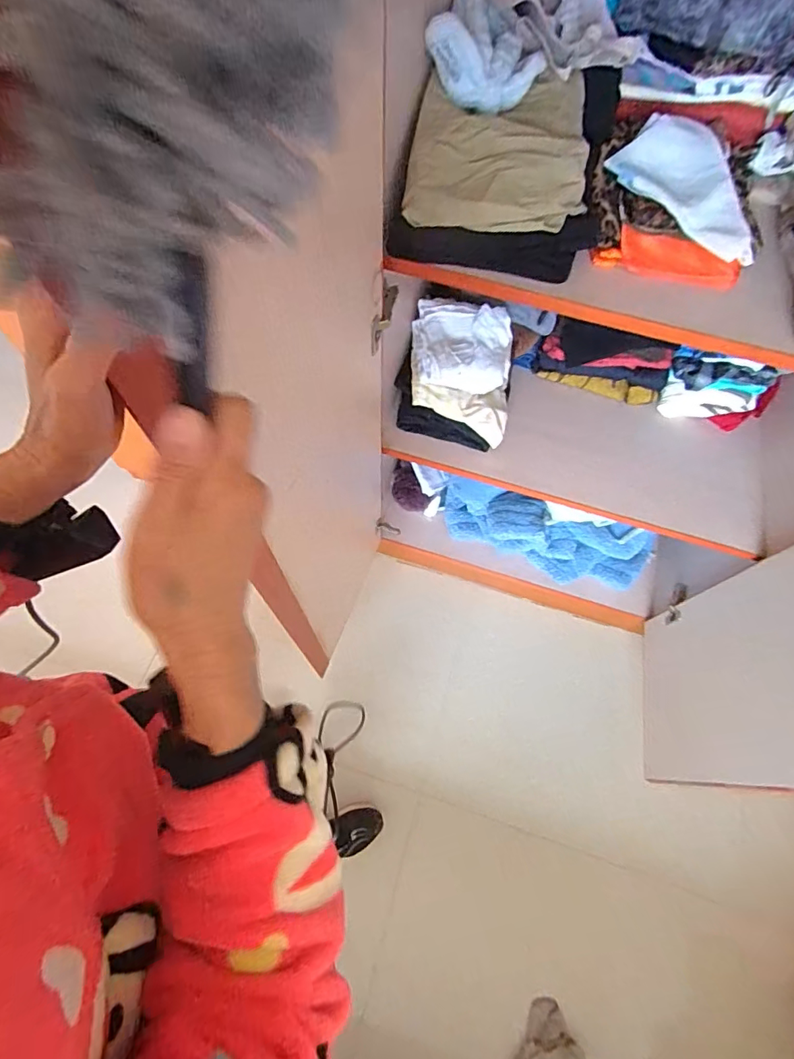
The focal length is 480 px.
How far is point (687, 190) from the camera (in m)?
0.617
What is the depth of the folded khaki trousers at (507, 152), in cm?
59.8
